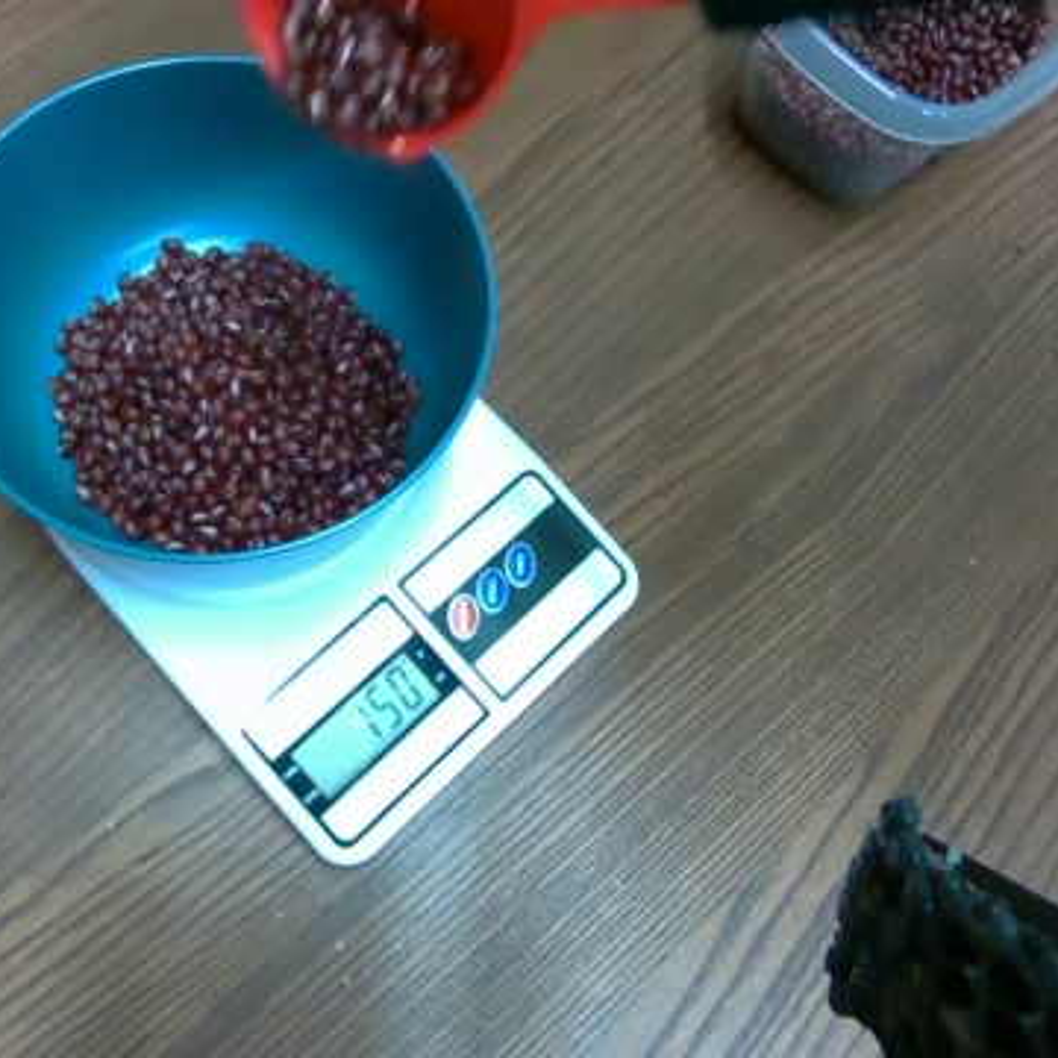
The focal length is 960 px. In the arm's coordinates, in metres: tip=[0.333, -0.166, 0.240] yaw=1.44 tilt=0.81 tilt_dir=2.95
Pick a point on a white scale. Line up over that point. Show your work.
White scale: pixel (357, 659)
Going straight down, the gripper lands at: (353, 875)
Gap right in the picture ≈ -0.001 m
Gap up in the picture ≈ 0.069 m
Picture right, in the arm's axes = (cos(yaw), sin(yaw)) = (cos(1.44), sin(1.44)) = (0.130, 0.991)
Picture up, in the arm's axes = (-sin(yaw), cos(yaw)) = (-0.991, 0.130)
Move = gap right × picture right + gap up × picture up = -0.001 × (0.130, 0.991) + 0.069 × (-0.991, 0.130) = (-0.069, 0.008) m
New position = tip + move = (0.333, -0.166) + (-0.069, 0.008) = (0.264, -0.158) m
Length of the move = √((-0.069)² + 0.008²) = 0.069 m
Lined up before the move (within 0.02 m)? 0.069 ≥ 0.02, so no
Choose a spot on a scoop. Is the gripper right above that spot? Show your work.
Scoop: pixel (506, 42)
Going straight down, the gripper lands at: (353, 875)
Gap right in the picture ≈ 0.023 m
Gap up in the picture ≈ 0.158 m
Picture right, in the arm's axes = (cos(yaw), sin(yaw)) = (cos(1.44), sin(1.44)) = (0.130, 0.991)
Picture up, in the arm's axes = (-sin(yaw), cos(yaw)) = (-0.991, 0.130)
Move = gap right × picture right + gap up × picture up = 0.023 × (0.130, 0.991) + 0.158 × (-0.991, 0.130) = (-0.154, 0.043) m
New position = tip + move = (0.333, -0.166) + (-0.154, 0.043) = (0.179, -0.123) m
Length of the move = √((-0.154)² + 0.043²) = 0.160 m
Lined up (within 0.02 m)? 0.160 ≥ 0.02, so no
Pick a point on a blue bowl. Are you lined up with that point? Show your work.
Blue bowl: pixel (160, 157)
Going straight down, the gripper lands at: (353, 875)
Gap right in the picture ≈ -0.075 m
Gap up in the picture ≈ 0.229 m
Picture right, in the arm's axes = (cos(yaw), sin(yaw)) = (cos(1.44), sin(1.44)) = (0.130, 0.991)
Picture up, in the arm's axes = (-sin(yaw), cos(yaw)) = (-0.991, 0.130)
Move = gap right × picture right + gap up × picture up = -0.075 × (0.130, 0.991) + 0.229 × (-0.991, 0.130) = (-0.237, -0.045) m
New position = tip + move = (0.333, -0.166) + (-0.237, -0.045) = (0.096, -0.211) m
Length of the move = √((-0.237)² + (-0.045)²) = 0.241 m
Lined up (within 0.02 m)? 0.241 ≥ 0.02, so no
